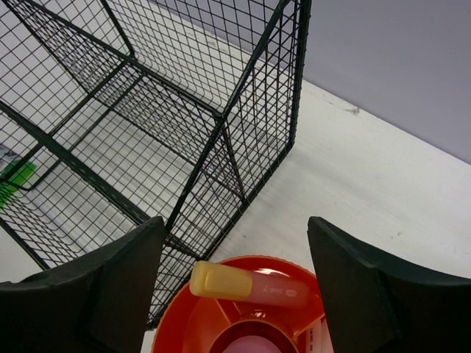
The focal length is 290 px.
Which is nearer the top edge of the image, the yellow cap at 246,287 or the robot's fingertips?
The robot's fingertips are closer to the top edge than the yellow cap at 246,287.

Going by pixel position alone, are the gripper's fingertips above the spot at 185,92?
No.

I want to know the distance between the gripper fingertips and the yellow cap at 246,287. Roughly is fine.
Close to 8 cm.

